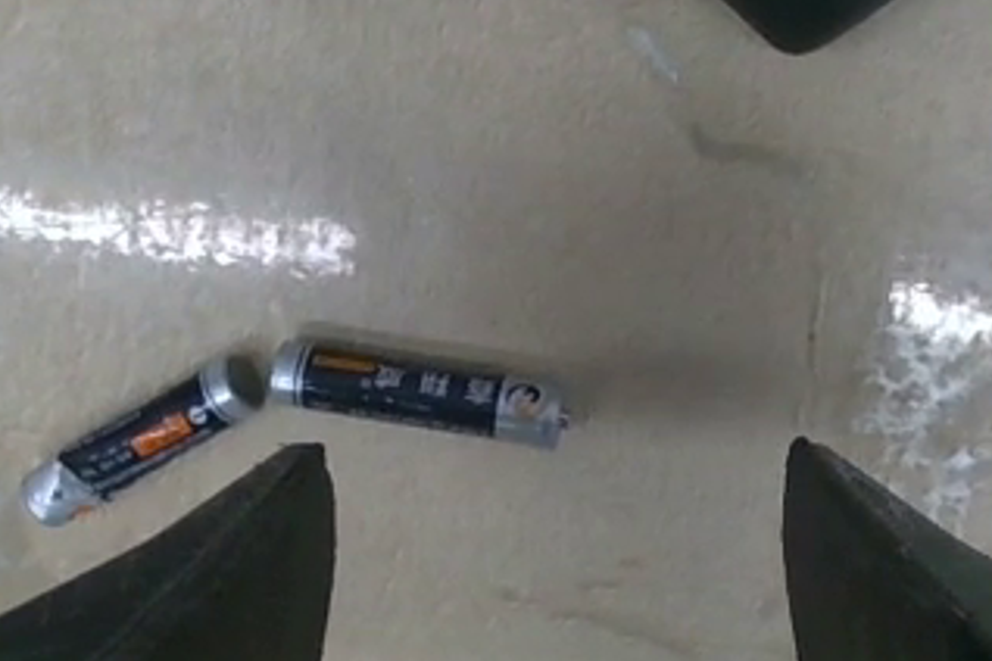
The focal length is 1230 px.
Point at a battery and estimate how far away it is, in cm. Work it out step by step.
Pixel: (313, 375)
Edge pixels: (272, 367), (568, 416)
Span in the image = √((568 − 272)² + (416 − 367)²) = 300 px
True span ≈ 4.3 cm
Depth = focal length × true span ÷ span in the image = 1230 × 4.3 ÷ 300 = 17.6 cm
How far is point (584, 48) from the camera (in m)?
0.163
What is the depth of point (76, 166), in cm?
17.7
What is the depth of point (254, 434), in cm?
19.0
